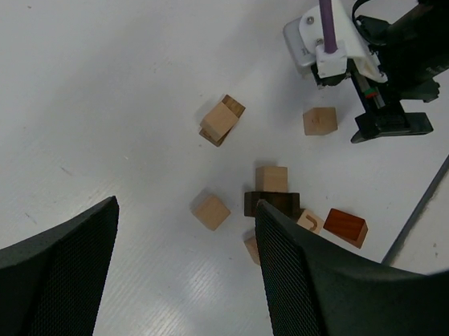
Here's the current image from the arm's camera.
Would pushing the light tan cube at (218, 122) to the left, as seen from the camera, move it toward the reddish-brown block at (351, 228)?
no
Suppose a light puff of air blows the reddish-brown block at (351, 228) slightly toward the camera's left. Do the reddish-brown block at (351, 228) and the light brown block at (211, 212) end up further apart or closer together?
closer together
